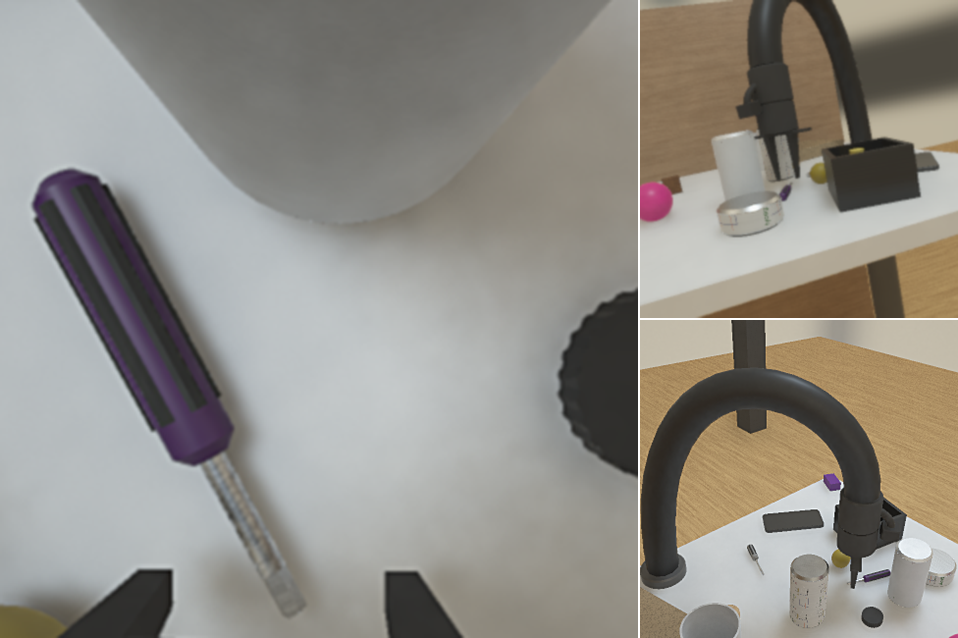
<question>How far away does the screwdriver seen at (153, 352) sit from the point where this was shot in cm? Return JSON.</question>
<answer>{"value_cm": 12.8}</answer>
<question>Pixel (408, 404) and the screwdriver seen at (153, 352): distance in cm? Return JSON.</question>
<answer>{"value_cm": 5.4}</answer>
<question>i need the depth for pixel (32, 469)
In cm, please. Return JSON.</question>
<answer>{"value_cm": 14.3}</answer>
<question>how much farther is pixel (532, 553) compared to pixel (423, 64)
In cm, please. Return JSON.</question>
<answer>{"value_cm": 8.9}</answer>
<question>What's the z-distance of pixel (29, 147) from the camera in cm? Return JSON.</question>
<answer>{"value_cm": 14.2}</answer>
<question>What's the distance between pixel (29, 147) and pixel (222, 633) in cm? Return JSON.</question>
<answer>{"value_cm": 11.1}</answer>
<question>From where this photo was taken, how far away is pixel (408, 404) in cm? Return JSON.</question>
<answer>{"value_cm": 14.1}</answer>
